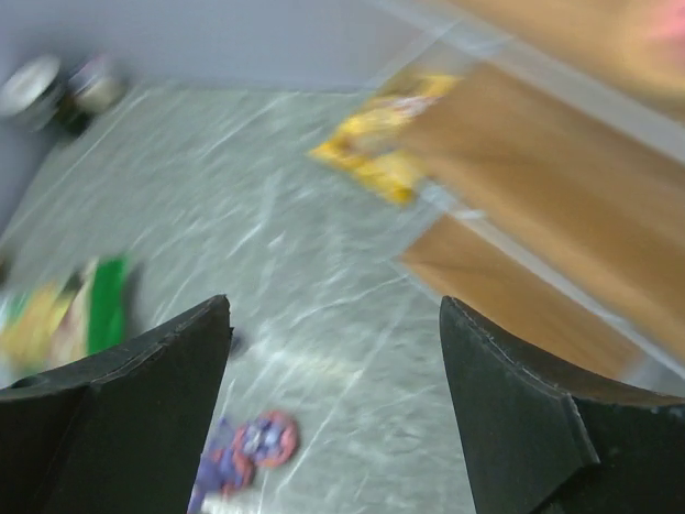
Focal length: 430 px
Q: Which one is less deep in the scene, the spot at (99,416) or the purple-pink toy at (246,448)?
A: The spot at (99,416).
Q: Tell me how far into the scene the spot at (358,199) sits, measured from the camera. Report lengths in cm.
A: Approximately 64.3 cm.
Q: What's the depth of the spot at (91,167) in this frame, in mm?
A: Approximately 774 mm.
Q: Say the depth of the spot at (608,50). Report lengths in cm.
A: Approximately 16.4 cm.
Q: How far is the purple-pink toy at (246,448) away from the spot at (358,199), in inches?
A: Approximately 14.3 in.
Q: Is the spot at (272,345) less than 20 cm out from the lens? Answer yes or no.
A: No.
